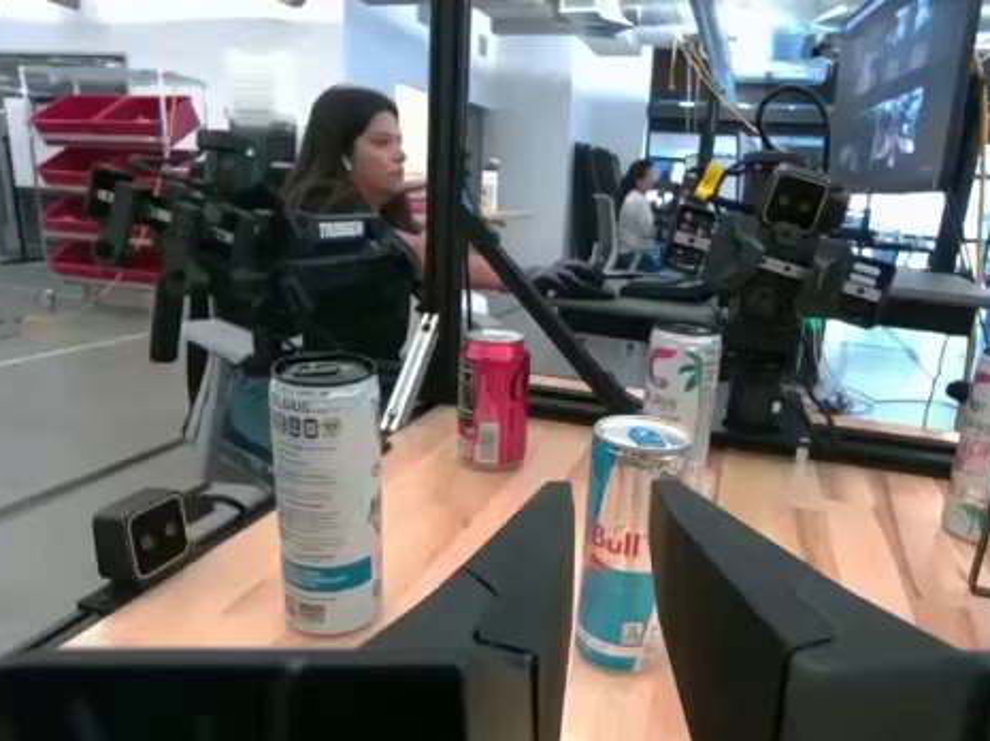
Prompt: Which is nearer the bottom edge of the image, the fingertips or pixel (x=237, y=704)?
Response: pixel (x=237, y=704)

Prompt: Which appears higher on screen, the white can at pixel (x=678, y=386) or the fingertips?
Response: the white can at pixel (x=678, y=386)

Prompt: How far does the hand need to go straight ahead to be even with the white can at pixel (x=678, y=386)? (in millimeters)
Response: 408

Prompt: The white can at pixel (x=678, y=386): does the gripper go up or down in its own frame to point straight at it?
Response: down

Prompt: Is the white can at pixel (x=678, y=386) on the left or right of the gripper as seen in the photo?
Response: right

